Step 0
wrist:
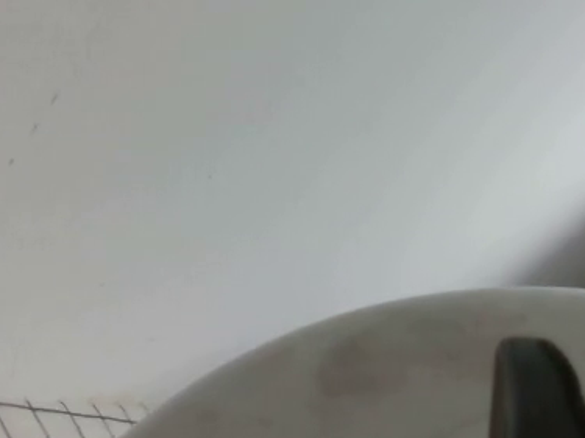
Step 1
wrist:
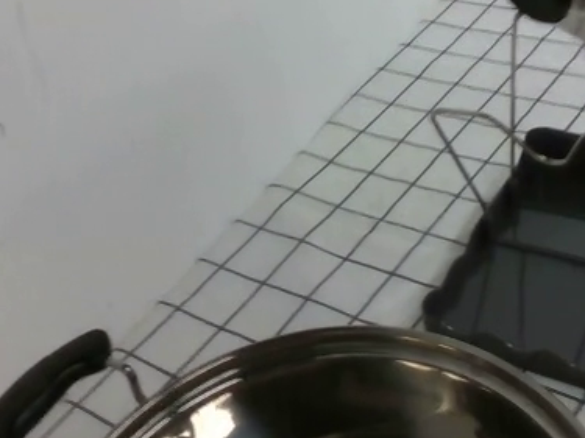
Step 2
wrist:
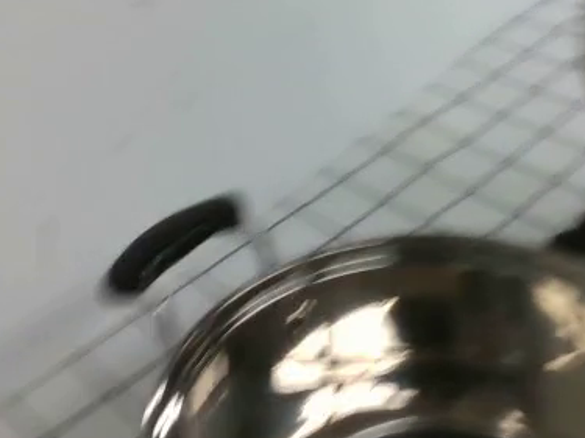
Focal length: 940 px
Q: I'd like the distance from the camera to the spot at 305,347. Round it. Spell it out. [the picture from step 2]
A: forty-five centimetres
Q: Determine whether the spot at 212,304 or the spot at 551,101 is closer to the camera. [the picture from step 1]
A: the spot at 212,304
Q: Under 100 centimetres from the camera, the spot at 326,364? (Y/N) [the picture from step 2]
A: Y
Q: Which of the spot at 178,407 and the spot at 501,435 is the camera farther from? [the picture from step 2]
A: the spot at 501,435
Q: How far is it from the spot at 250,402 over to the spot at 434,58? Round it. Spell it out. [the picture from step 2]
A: thirty-nine centimetres
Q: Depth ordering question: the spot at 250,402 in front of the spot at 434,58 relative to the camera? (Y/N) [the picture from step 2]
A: Y
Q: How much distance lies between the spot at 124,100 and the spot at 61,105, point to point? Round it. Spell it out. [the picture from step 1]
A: five centimetres
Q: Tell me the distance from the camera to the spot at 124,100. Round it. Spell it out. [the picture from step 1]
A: fifty-eight centimetres
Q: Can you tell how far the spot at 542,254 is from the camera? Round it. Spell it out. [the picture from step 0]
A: one hundred twenty-nine centimetres
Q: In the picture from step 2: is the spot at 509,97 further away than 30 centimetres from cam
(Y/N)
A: Y
